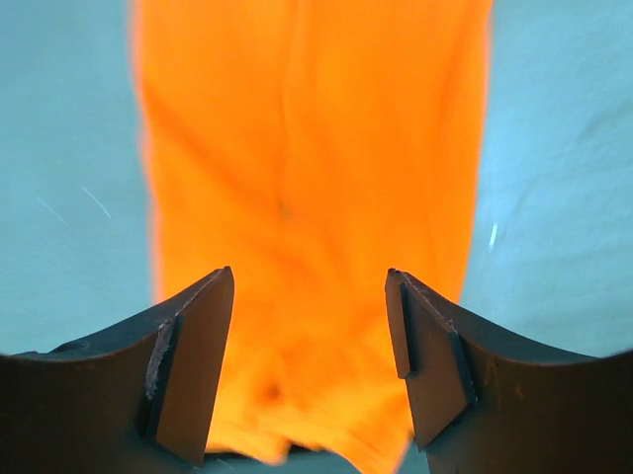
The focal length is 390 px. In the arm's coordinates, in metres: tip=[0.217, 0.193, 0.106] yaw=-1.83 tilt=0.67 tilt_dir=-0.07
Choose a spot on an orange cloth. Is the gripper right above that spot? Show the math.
Orange cloth: pixel (313, 127)
Going straight down, the gripper lands at: (335, 232)
Gap right in the image ≈ -0.014 m
Gap up in the image ≈ 0.062 m
Image right, in the arm's axes = (cos(yaw), sin(yaw)) = (cos(-1.83), sin(-1.83)) = (-0.256, -0.967)
Image up, in the arm's axes = (-sin(yaw), cos(yaw)) = (0.967, -0.256)
Move = gap right · image right + gap up · image up = -0.014 · (-0.256, -0.967) + 0.062 · (0.967, -0.256) = (0.064, -0.002) m
Target = tip + move = (0.217, 0.193) + (0.064, -0.002) = (0.281, 0.191) m
Length of the move = √(0.064² + (-0.002)²) = 0.064 m
Lined up (within 0.02 m)? 0.064 ≥ 0.02, so no
